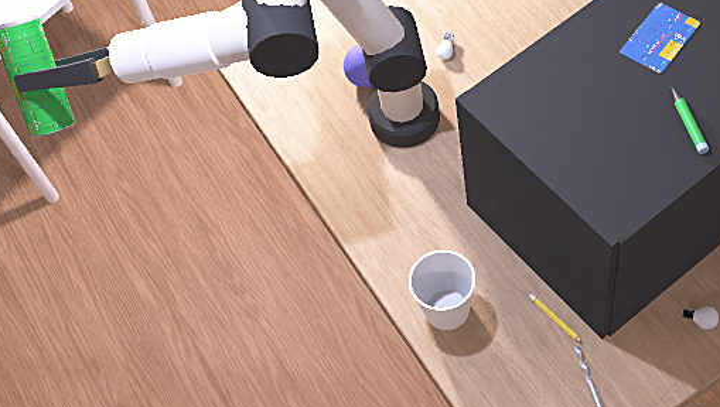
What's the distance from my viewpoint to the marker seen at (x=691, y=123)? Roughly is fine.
approx. 1.2 m
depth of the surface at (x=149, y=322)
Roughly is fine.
approx. 2.4 m
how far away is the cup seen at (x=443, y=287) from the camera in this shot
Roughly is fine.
approx. 1.4 m
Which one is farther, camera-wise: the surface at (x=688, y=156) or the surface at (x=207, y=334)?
the surface at (x=207, y=334)
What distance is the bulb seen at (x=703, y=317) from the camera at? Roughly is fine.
approx. 1.3 m
